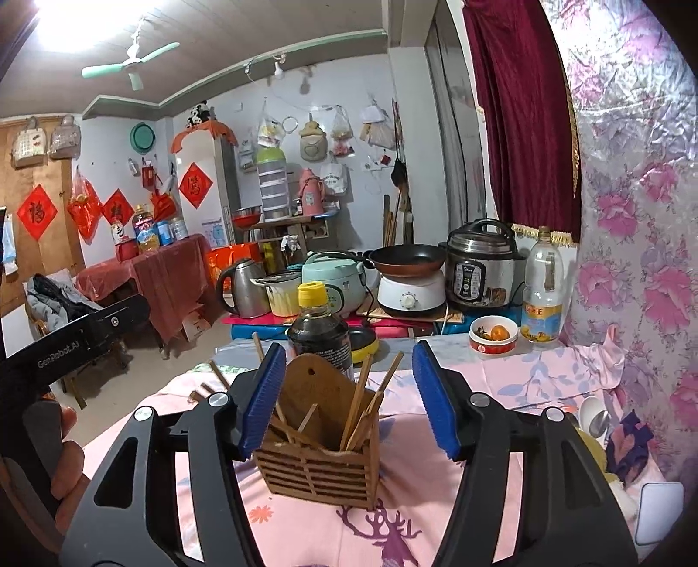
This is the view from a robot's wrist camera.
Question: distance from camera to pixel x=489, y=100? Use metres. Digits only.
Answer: 0.719

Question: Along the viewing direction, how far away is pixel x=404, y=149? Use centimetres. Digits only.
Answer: 200.3

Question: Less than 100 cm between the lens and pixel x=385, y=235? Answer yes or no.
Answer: no

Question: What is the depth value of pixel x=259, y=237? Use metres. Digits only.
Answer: 2.302

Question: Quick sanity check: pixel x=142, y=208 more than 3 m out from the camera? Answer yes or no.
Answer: no

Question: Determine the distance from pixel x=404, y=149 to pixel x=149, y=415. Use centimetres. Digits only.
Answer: 229.7

